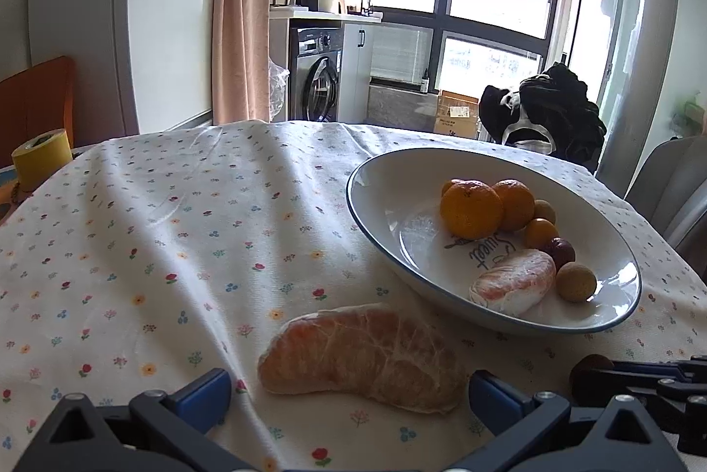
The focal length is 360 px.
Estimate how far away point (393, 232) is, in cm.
23.3
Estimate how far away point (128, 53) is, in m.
0.61
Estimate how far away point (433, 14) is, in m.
2.05
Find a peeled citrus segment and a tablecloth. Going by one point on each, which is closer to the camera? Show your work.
Peeled citrus segment: pixel (363, 364), depth ≈ 15.4 cm
Tablecloth: pixel (160, 254), depth ≈ 20.0 cm
Comparison: 15.4 < 20.0
Closer to the camera: peeled citrus segment
